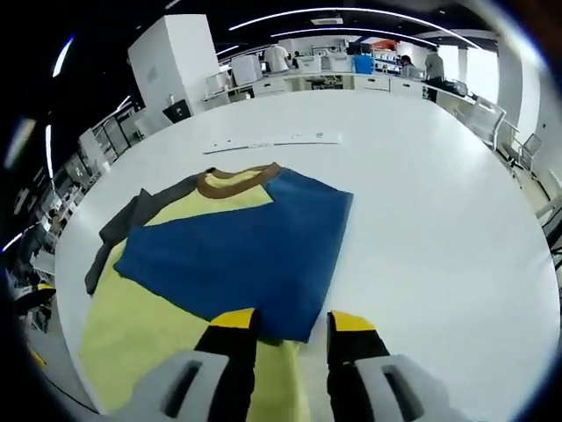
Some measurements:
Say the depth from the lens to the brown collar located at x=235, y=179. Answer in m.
Around 0.24 metres.
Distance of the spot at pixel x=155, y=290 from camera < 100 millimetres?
Nope.
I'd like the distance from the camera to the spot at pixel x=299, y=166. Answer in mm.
Around 250 millimetres.
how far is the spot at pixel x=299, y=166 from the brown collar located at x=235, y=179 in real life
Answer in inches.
Around 4 inches.
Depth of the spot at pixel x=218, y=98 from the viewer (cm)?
Around 214 centimetres.
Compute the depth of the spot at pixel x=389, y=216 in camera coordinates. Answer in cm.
Around 17 centimetres.
